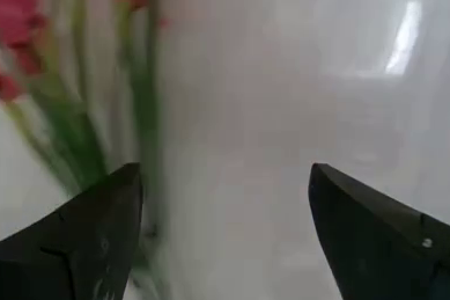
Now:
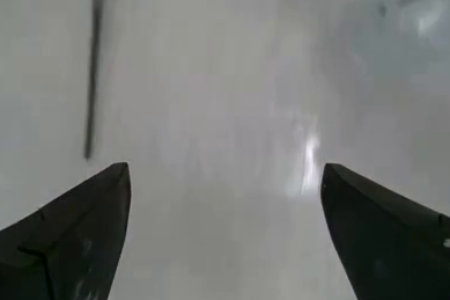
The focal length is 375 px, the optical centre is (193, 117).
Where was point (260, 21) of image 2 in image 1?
out of view
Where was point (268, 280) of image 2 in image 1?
[429, 15]
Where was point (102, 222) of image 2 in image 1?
on the gripper
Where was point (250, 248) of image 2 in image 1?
out of view
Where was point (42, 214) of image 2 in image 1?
on the gripper
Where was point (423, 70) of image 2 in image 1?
out of view
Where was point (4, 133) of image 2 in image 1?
out of view
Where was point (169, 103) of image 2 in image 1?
out of view
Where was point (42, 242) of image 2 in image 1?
on the gripper
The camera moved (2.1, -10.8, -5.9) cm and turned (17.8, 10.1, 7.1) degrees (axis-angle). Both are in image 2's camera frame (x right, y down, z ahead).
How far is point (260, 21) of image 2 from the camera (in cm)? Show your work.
Same point in image 1: out of view, so can't triangulate
Depth ≈ 27.6 cm
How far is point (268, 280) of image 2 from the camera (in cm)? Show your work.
Same point in image 1: (429, 15)
Lens distortion: small
With the camera's turn undone = (429, 15) rotated by (-17.8, -10.1, -7.1) degrees = (332, 116)
Parallax in y = 116 − 280 = -164 px
Pixels from centre = 116 − 117 = -1 px
Depth = (focal length × move down − pixels from centre × move ahead) ÷ parallax = (375 × (-10.8) − (-1) × (-5.9)) ÷ (-164) = (-4050 − 5.9) ÷ (-164) = -4055.9 ÷ (-164) = 24.7 cm
